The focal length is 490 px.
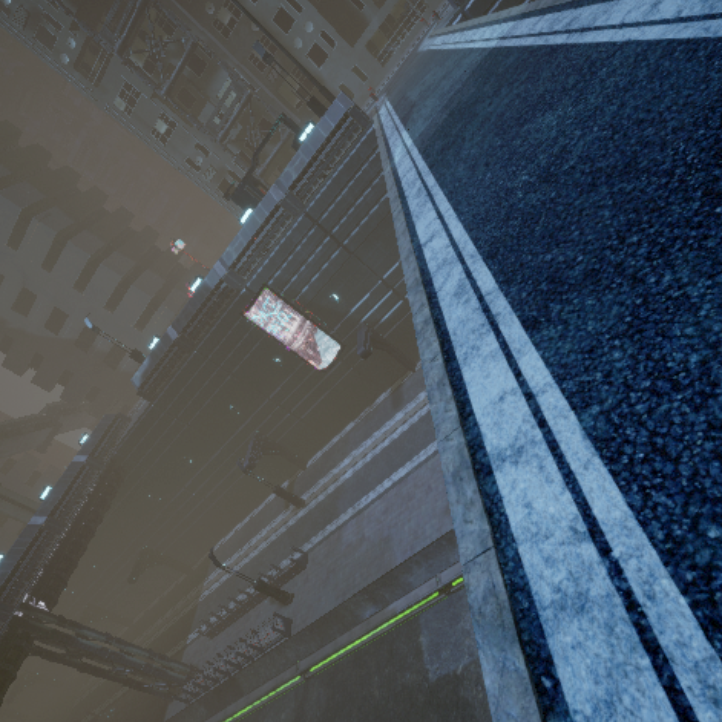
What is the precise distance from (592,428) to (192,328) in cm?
3252

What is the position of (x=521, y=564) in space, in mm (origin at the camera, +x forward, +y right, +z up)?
(2851, 969, -1236)

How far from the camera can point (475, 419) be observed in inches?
161

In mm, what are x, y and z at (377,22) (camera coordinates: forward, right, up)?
(36589, 1172, 23395)

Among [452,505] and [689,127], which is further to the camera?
[689,127]

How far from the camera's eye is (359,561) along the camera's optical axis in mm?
25035

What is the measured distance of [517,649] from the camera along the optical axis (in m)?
2.48

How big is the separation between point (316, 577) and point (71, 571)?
16.7 m

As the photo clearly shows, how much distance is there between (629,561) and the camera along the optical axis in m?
2.35

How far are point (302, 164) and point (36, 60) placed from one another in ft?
194

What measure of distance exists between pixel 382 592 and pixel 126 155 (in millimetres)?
68228

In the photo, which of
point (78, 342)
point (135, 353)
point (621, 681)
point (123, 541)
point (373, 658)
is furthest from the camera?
point (78, 342)

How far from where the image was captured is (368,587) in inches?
920

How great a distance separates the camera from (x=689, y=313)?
3032 mm

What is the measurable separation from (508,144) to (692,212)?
177 inches

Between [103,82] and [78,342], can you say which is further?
[78,342]

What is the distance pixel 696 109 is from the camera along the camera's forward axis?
14.1 ft

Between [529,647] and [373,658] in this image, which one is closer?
[529,647]

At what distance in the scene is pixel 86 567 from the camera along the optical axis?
45.5 m

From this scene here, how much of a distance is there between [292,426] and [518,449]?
112ft

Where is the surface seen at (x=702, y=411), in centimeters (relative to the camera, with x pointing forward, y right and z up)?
(256, 179, -28)

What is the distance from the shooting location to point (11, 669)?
81.8 feet

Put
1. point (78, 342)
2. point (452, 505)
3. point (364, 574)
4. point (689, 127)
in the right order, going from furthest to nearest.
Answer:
point (78, 342)
point (364, 574)
point (689, 127)
point (452, 505)
